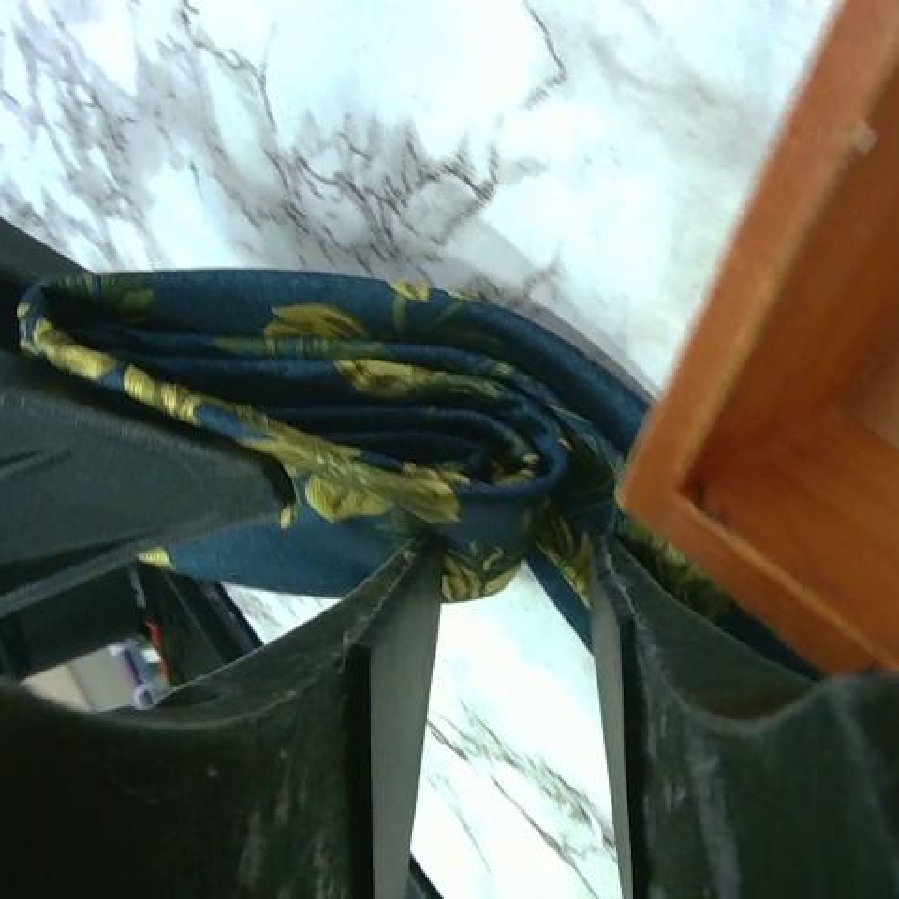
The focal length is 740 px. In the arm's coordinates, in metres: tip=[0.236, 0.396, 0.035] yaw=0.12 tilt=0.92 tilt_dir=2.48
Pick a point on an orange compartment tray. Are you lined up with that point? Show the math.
Orange compartment tray: pixel (836, 281)
Where the gripper would land if lowered vertically: (512, 551)
Offset right in the image: about 0.067 m
Offset up in the image: about 0.055 m
Image right, in the arm's axes = (cos(yaw), sin(yaw)) = (cos(0.12), sin(0.12)) = (0.993, 0.120)
Image up, in the arm's axes = (-sin(yaw), cos(yaw)) = (-0.120, 0.993)
Move = offset right * image right + offset up * image up = 0.067 * (0.993, 0.120) + 0.055 * (-0.120, 0.993) = (0.060, 0.063) m
Goal = tip + move = (0.236, 0.396) + (0.060, 0.063) = (0.296, 0.459) m
Distance to move = sqrt(0.060^2 + 0.063^2) = 0.087 m
Lined up (within 0.02 m)? 0.087 >= 0.02, so no
